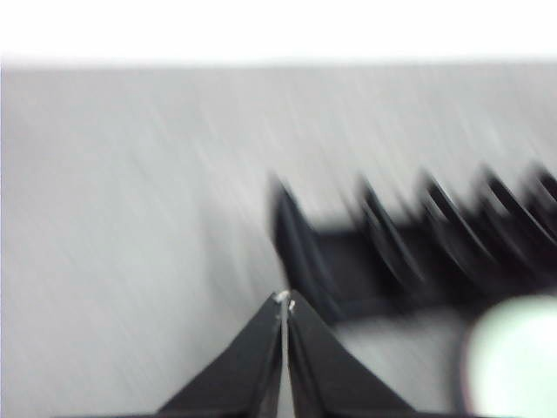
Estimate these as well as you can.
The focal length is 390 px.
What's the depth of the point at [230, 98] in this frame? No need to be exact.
0.61 m
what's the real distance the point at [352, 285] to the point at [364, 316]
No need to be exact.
0.04 m
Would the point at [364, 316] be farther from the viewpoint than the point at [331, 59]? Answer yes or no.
No
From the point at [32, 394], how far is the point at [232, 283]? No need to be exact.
0.17 m
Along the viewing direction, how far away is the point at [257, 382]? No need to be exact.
0.08 m
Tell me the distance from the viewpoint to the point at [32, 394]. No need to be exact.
0.29 m
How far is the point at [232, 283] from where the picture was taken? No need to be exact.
0.37 m
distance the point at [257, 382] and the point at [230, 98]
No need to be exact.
0.57 m
